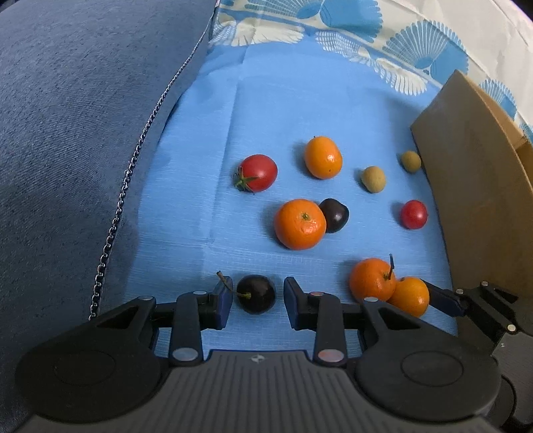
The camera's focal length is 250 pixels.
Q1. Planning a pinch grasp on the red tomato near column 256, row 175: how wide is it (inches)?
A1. Roughly 1.2 inches.

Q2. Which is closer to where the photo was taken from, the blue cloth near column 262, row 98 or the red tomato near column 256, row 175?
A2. The red tomato.

